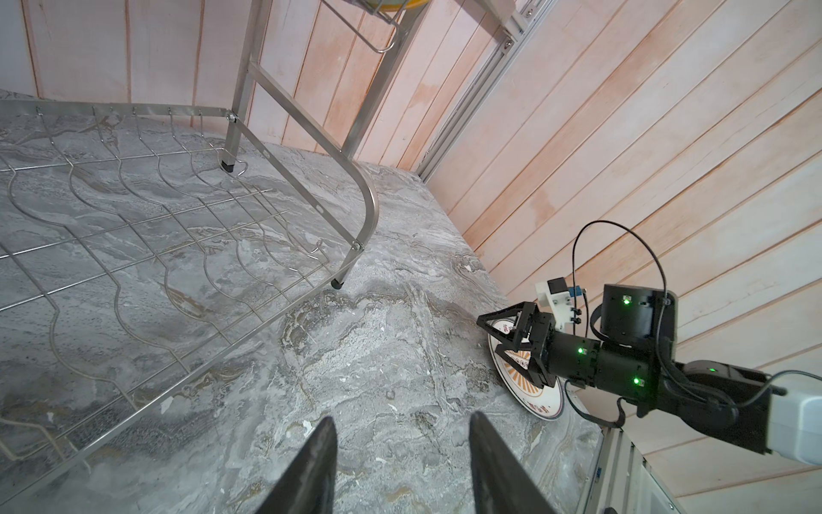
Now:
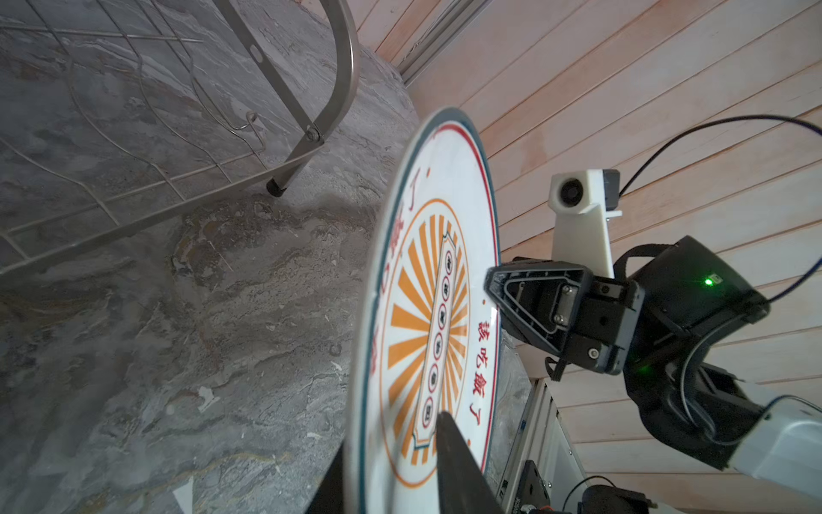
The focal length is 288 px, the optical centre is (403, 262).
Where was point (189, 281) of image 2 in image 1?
[291, 352]
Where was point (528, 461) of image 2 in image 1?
[608, 509]
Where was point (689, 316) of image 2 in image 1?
moved
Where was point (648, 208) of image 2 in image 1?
[664, 232]
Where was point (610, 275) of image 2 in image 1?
moved
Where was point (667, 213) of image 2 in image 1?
[683, 232]
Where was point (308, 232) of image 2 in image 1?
[361, 310]
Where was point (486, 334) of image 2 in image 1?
moved
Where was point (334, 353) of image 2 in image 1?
[390, 397]
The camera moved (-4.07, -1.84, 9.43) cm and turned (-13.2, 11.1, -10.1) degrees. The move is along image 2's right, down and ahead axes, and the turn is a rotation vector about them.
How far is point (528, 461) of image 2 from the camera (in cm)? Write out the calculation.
Same point in image 1: (608, 509)
Lens distortion: small, but non-square pixels can throw off triangulation
Depth by eye ≈ 44.4 cm
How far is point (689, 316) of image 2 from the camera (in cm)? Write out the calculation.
Same point in image 1: it moved, so can't triangulate
Depth by eye ≈ 23.5 cm
